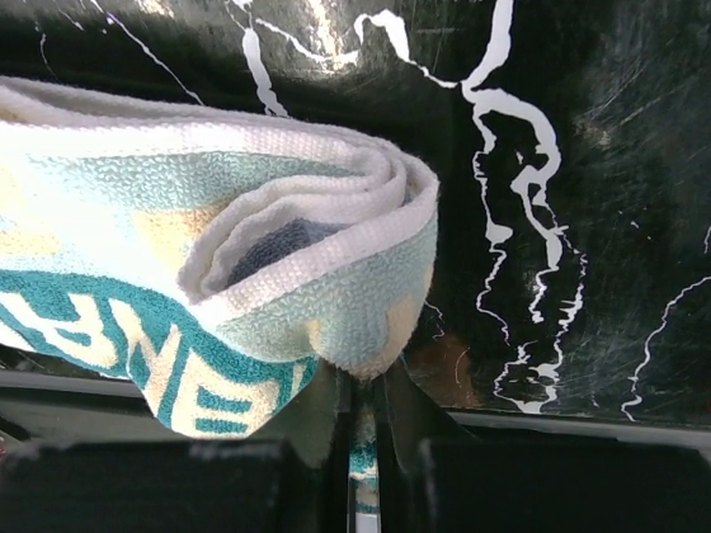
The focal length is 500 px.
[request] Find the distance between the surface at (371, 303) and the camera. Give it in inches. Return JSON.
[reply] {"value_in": 4.2}
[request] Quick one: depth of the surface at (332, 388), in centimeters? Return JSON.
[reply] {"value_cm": 10.2}
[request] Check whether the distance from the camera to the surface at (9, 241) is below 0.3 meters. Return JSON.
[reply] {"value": true}
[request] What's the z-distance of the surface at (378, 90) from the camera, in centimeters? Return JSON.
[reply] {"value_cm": 11.1}
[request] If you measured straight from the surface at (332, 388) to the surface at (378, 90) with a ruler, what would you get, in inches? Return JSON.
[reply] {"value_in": 2.6}
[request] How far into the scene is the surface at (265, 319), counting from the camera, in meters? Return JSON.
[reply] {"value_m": 0.109}
